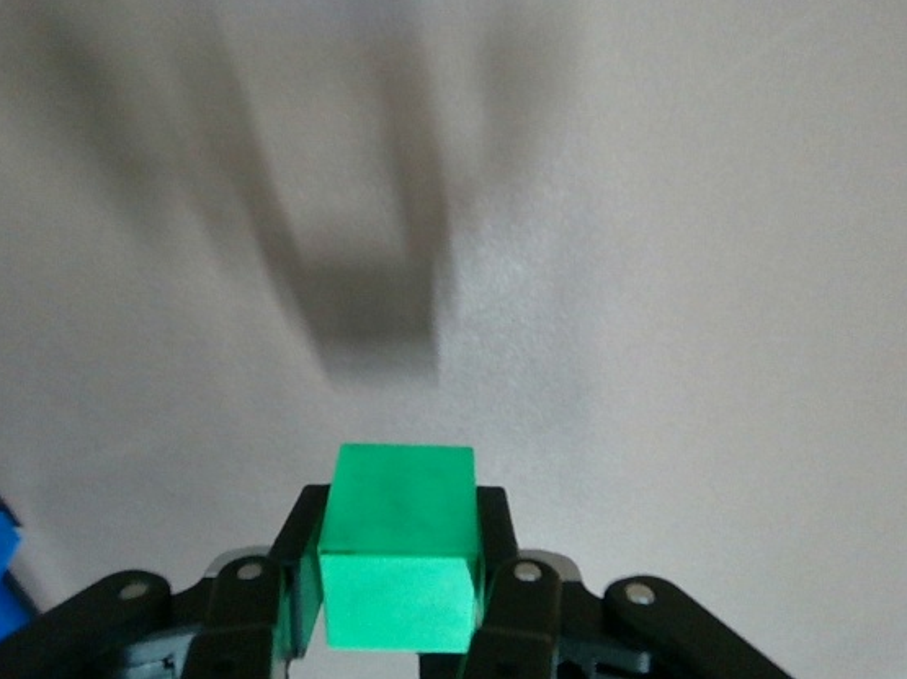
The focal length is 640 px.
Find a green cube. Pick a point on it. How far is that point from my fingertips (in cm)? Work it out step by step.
Where the fingertips would meet: pixel (403, 549), depth: about 16.4 cm
Green cube: pixel (397, 555), depth: about 13.1 cm
Ahead = object depth - fingertip depth = 13.1 - 16.4 = -3.3 cm
Right of the fingertips: about 0.1 cm
Down from the fingertips: about -1.1 cm
Straight-line distance = sqrt(ahead^2 + right^2 + down^2) = sqrt((-3.3)^2 + 0.1^2 + (-1.1)^2) = 3.5 cm
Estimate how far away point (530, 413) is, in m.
0.196
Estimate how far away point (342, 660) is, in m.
0.261
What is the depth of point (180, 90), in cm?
14.4
